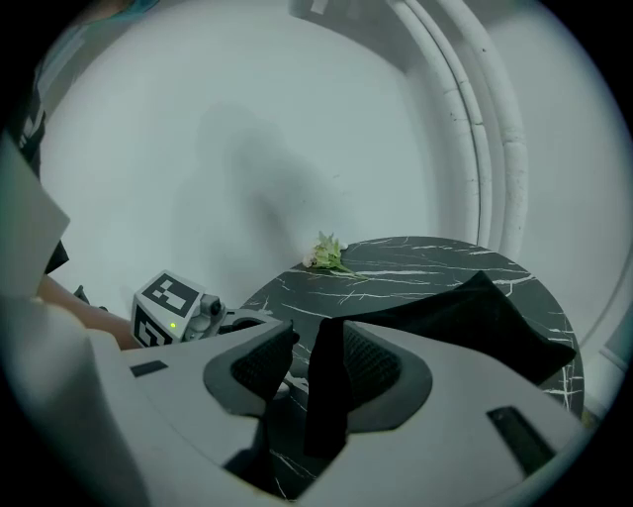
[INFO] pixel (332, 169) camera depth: 0.55 m
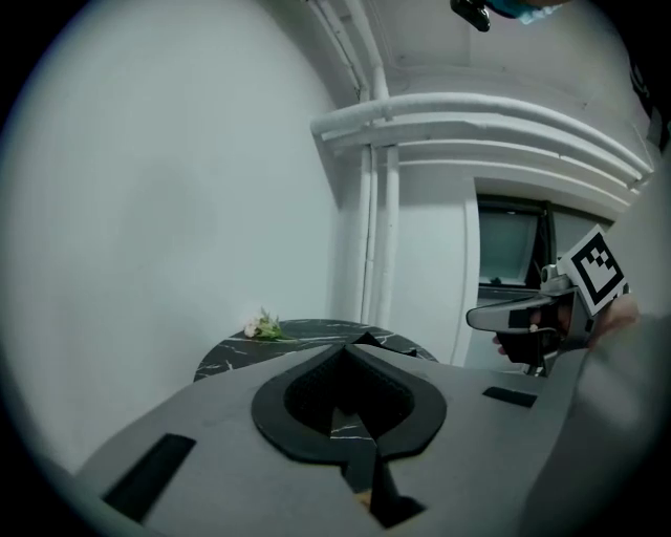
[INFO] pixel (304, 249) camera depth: 0.98 m
